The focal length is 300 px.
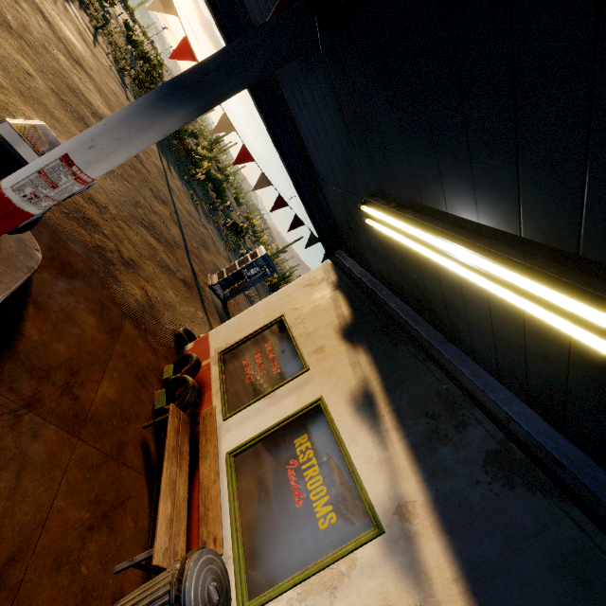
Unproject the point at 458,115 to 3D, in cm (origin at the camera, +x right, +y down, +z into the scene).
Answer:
(90, -108, 174)

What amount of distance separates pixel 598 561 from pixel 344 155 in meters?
4.20

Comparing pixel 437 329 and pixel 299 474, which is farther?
pixel 437 329

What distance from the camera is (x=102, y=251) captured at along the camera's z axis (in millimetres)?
6250

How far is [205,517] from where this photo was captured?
3506 millimetres

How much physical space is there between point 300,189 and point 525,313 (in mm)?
4589

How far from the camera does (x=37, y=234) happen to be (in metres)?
4.69

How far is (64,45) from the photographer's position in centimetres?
1137

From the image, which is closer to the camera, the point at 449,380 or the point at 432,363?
the point at 449,380

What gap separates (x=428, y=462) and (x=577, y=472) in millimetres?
1158

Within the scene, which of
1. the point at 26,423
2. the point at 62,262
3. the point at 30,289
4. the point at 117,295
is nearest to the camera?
the point at 26,423

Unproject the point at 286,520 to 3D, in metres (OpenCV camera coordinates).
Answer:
(-0.18, 2.38, 3.32)

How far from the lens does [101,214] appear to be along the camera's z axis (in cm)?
708

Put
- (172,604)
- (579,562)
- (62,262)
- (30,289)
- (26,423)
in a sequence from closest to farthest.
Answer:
(579,562)
(172,604)
(26,423)
(30,289)
(62,262)

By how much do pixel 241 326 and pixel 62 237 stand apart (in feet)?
11.6

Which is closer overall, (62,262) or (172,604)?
(172,604)

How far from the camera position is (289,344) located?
18.0ft

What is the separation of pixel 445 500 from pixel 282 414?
2.24m

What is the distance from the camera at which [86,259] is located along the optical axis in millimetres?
5570

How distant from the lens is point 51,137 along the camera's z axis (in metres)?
2.89

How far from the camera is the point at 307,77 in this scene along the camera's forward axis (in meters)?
3.35

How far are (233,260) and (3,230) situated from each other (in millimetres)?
20528

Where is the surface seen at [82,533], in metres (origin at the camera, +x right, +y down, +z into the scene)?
(-2.13, 2.24, 2.94)
